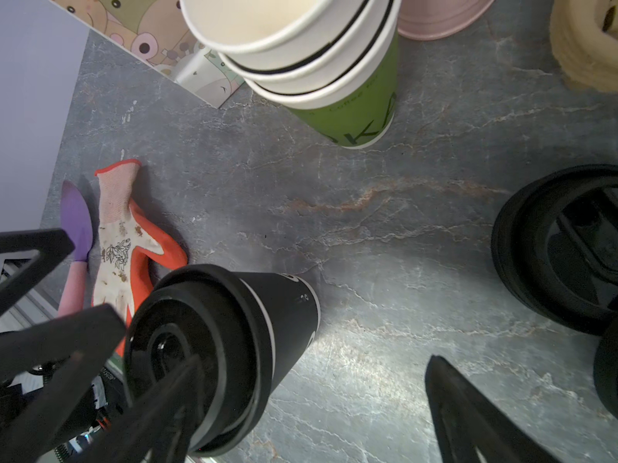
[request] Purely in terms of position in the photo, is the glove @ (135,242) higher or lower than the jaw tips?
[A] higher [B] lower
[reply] A
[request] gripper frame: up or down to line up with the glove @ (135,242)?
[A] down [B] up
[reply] A
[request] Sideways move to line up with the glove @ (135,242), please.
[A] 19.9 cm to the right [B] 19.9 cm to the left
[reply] B
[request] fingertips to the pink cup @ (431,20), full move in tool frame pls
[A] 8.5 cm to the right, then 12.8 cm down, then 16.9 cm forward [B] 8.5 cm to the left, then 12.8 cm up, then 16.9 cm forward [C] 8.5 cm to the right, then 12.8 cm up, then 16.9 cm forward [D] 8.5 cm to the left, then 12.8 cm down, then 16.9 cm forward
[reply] C
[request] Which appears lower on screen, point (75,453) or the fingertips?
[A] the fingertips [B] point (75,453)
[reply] B
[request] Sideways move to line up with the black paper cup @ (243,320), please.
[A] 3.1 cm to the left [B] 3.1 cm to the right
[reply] A
